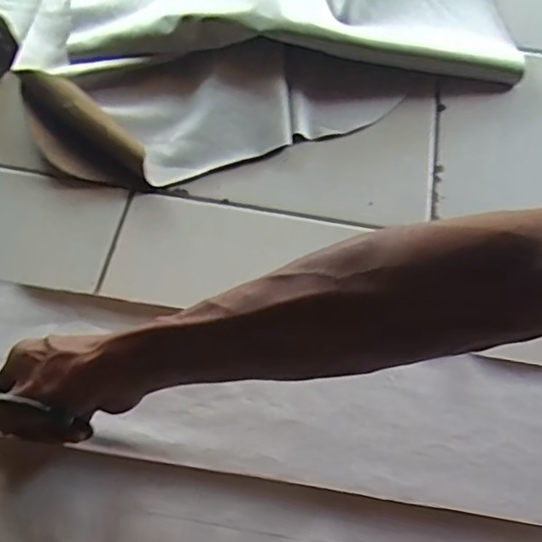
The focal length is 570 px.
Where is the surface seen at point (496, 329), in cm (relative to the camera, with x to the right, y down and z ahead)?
(12.1, 3.3, 32.8)

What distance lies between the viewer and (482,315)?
321 millimetres

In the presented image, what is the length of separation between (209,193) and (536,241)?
35.4 centimetres

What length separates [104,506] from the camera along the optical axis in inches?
16.26

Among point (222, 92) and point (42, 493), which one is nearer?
point (42, 493)

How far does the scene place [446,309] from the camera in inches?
12.67

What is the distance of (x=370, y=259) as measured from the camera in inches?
12.98

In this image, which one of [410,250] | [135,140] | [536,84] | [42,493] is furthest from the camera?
[536,84]

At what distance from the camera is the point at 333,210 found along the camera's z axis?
591 millimetres

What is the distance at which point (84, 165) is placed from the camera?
589 mm

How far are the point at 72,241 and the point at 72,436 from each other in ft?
0.734

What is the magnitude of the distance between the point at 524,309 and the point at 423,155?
357 millimetres

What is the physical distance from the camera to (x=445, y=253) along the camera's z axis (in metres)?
0.314

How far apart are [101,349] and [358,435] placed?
224 mm

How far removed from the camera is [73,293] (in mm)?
507

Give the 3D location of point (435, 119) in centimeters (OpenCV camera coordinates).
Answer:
(17.3, -15.9, 67.0)

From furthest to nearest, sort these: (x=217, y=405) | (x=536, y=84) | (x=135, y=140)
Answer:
(x=536, y=84)
(x=135, y=140)
(x=217, y=405)

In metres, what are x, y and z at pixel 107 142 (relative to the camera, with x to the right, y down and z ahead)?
(-0.172, -0.132, 0.597)

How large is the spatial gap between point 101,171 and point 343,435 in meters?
0.355

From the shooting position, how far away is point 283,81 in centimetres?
64.9

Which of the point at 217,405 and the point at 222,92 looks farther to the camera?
the point at 222,92

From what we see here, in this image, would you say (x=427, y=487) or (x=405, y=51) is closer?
(x=427, y=487)

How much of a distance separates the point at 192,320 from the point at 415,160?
37.0 cm
